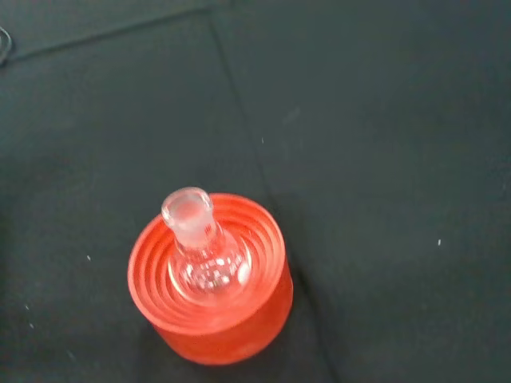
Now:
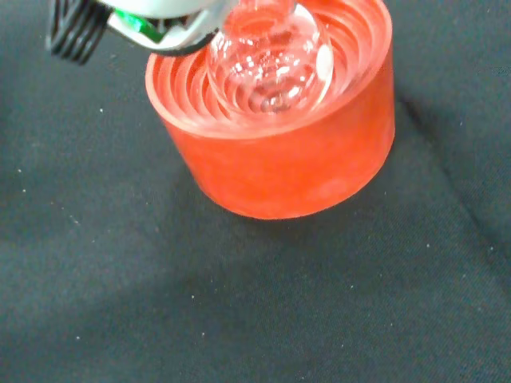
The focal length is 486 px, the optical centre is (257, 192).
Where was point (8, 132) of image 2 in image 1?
[15, 269]
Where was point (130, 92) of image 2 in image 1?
[110, 243]
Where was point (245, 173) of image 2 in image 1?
[191, 345]
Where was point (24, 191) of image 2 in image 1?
[31, 325]
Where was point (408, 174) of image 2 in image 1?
[297, 334]
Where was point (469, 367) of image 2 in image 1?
out of view
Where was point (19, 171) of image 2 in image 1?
[26, 307]
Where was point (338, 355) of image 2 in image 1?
out of view
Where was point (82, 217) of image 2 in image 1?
[76, 352]
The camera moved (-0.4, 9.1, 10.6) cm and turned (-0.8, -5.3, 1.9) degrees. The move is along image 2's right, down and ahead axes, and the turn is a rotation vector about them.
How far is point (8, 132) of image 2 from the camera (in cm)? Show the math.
Match in image 1: (15, 269)
Lens distortion: small
Corrected for the turn = (15, 269) rotated by (0.8, 5.3, -1.9) degrees = (72, 266)
Disparity in y = 266 − 132 = 134 px
Pixels from centre = 266 − 192 = 74 px
Depth = (focal length × move down − pixels from centre × move ahead) / disparity = (486 × 9.1 − 74 × 10.6) / 134 = (4422.6 − 784.4) / 134 = 3638.2 / 134 = 27.2 cm
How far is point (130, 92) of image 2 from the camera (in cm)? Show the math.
Match in image 1: (110, 243)
Lens distortion: small
Corrected for the turn = (110, 243) rotated by (0.8, 5.3, -1.9) degrees = (160, 239)
Disparity in y = 239 − 92 = 147 px
Pixels from centre = 239 − 192 = 47 px
Depth = (focal length × move down − pixels from centre × move ahead) / disparity = (486 × 9.1 − 47 × 10.6) / 147 = (4422.6 − 498.2) / 147 = 3924.4 / 147 = 26.7 cm
